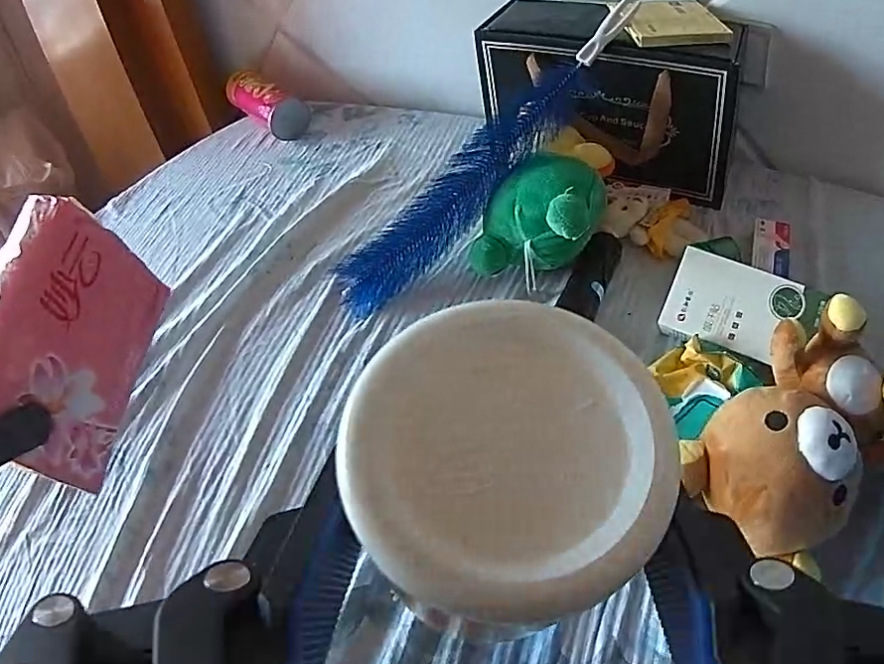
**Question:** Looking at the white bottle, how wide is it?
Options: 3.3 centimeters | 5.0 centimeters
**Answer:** 5.0 centimeters

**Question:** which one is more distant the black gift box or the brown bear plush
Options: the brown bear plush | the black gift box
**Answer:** the black gift box

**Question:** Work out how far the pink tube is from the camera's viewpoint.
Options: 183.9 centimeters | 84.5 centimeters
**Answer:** 84.5 centimeters

